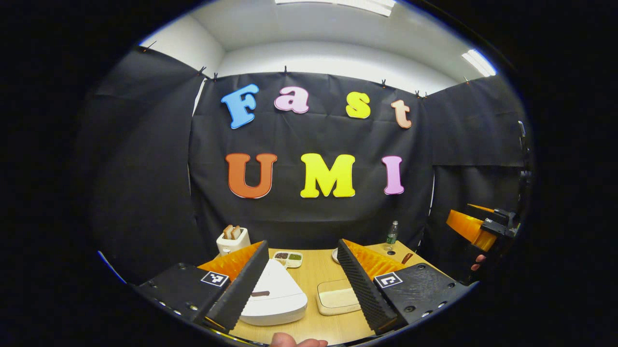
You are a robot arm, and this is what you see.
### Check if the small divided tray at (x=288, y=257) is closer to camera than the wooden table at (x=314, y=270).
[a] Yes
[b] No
[b] No

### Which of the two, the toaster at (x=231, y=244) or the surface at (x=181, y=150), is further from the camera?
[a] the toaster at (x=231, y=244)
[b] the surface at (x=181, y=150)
[b] the surface at (x=181, y=150)

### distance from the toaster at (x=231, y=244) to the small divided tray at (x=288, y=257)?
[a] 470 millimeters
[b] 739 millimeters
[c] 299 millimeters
[c] 299 millimeters

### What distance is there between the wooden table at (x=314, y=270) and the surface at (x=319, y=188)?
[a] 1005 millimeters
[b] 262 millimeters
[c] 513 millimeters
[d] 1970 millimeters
[c] 513 millimeters

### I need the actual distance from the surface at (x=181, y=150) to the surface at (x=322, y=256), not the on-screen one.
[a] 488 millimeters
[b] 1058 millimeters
[b] 1058 millimeters

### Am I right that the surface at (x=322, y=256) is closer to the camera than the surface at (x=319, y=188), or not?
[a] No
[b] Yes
[b] Yes

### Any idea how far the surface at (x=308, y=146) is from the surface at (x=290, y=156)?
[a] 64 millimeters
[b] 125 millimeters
[b] 125 millimeters

